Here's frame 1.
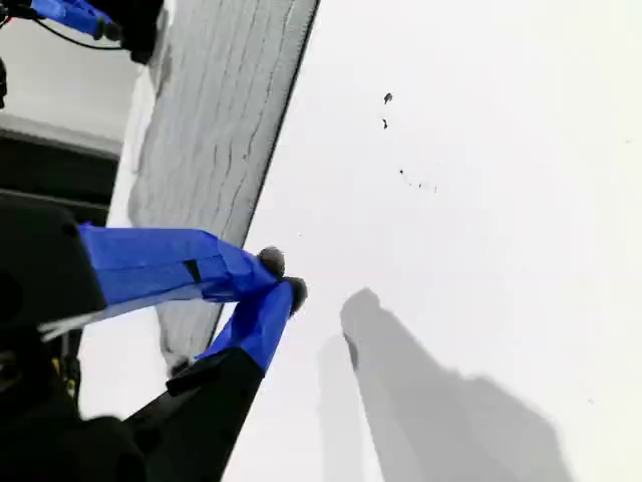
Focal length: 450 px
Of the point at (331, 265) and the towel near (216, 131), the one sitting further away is the towel near (216, 131).
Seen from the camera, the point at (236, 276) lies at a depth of one hundred fourteen millimetres.
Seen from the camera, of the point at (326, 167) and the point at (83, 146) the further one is the point at (83, 146).
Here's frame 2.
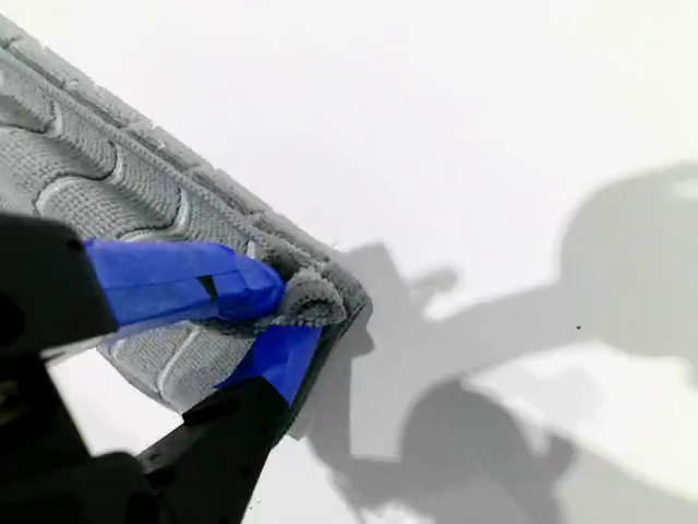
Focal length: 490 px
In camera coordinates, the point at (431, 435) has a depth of one hundred seventy-four millimetres.
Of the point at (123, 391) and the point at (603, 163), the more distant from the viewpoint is the point at (123, 391).
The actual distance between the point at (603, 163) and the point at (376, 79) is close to sixty-seven millimetres.
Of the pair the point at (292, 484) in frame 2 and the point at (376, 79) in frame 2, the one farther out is the point at (292, 484) in frame 2.
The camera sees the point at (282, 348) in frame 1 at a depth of one hundred ninety-one millimetres.
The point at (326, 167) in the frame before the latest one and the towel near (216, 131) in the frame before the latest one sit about one hundred forty-six millimetres from each other.
